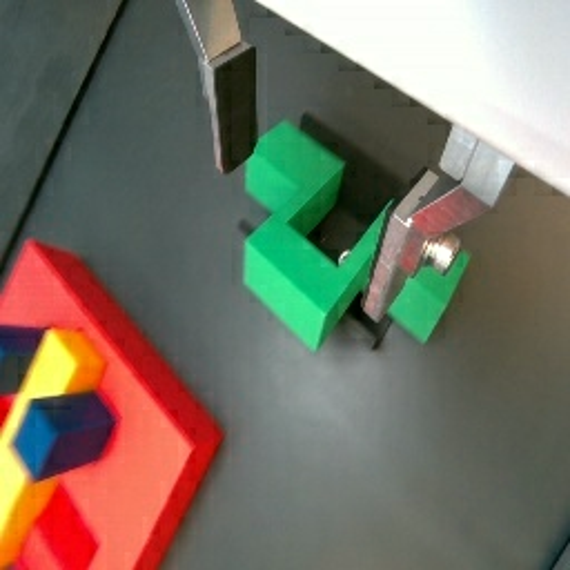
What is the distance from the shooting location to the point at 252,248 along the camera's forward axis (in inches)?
8.40

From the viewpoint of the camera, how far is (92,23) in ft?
1.268

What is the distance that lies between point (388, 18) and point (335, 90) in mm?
259

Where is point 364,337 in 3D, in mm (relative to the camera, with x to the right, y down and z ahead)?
(57, 25, 232)

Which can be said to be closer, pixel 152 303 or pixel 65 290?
pixel 65 290

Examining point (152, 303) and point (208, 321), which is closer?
point (208, 321)

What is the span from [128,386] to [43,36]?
0.309 meters

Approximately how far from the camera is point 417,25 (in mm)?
65

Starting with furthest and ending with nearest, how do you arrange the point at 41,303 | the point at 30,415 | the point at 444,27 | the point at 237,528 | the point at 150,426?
the point at 41,303 > the point at 237,528 > the point at 150,426 > the point at 30,415 > the point at 444,27

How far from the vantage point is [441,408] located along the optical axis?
0.255 meters

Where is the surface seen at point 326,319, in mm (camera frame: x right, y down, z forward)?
(27, 14, 200)

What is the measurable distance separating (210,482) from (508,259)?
0.275 m

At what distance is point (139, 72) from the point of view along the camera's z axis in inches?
15.05

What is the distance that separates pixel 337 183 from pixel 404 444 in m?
0.157

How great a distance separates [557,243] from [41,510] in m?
0.441

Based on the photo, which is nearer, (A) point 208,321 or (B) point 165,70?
(A) point 208,321

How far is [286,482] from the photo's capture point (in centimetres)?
28.5

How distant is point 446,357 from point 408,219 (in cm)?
18.0

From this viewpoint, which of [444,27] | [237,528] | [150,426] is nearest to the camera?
[444,27]

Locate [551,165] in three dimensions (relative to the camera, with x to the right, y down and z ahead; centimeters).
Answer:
(4.8, -1.6, 6.0)

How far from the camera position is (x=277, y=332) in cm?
30.1

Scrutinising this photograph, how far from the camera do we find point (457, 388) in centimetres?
25.3

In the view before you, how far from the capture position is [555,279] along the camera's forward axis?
24.1cm
